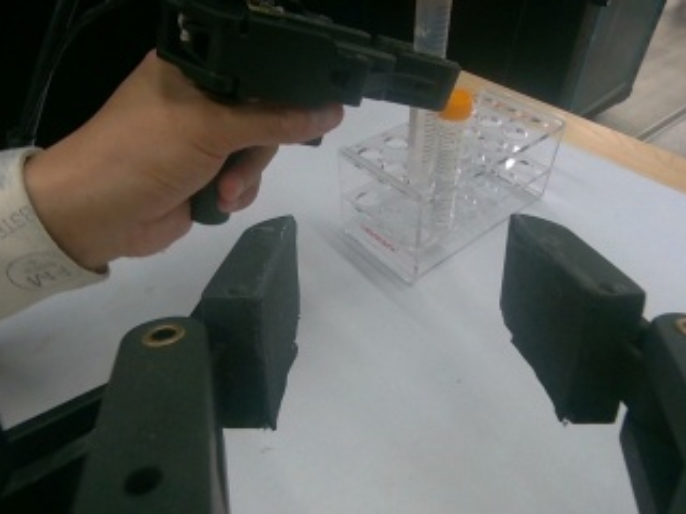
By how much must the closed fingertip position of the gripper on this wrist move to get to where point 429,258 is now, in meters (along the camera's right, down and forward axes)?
(0.045, -0.006, 0.209)

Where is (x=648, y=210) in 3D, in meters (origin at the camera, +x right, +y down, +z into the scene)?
(0.253, -0.038, 0.371)

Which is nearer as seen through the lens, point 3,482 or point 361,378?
point 3,482

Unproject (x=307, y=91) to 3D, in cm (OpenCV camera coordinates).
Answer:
(-1.4, -6.5, 18.3)

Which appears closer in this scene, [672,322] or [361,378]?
[672,322]

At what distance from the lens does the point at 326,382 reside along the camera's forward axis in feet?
0.887

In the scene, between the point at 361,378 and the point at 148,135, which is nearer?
the point at 148,135

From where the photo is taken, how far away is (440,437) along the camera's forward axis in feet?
0.797

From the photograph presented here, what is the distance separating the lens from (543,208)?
14.86 inches

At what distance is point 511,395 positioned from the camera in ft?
0.848

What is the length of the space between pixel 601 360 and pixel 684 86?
2700mm

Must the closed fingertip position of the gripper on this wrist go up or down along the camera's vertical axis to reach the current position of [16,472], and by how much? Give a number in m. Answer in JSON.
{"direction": "down", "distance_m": 0.021}

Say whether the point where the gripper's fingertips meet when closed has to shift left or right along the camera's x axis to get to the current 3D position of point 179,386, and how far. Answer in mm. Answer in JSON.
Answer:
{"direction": "left", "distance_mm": 36}

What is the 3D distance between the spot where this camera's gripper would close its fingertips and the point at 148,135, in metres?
0.133

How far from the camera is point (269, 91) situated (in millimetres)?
181

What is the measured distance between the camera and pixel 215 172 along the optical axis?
0.206 metres

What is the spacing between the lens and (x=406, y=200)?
287mm

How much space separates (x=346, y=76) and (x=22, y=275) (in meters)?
0.162

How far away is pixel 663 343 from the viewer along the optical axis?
2.52 inches

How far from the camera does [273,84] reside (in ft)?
0.589

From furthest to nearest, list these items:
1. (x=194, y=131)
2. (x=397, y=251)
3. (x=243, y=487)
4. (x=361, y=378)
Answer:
(x=397, y=251), (x=361, y=378), (x=243, y=487), (x=194, y=131)

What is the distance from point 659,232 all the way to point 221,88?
0.345 metres

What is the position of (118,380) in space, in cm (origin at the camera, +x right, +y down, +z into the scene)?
(-2.9, 1.6, 6.2)

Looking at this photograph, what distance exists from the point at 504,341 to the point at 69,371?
0.262m

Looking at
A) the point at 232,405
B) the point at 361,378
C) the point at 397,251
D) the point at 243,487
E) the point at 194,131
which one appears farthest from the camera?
the point at 397,251

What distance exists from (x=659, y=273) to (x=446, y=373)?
0.181 meters

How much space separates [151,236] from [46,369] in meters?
0.134
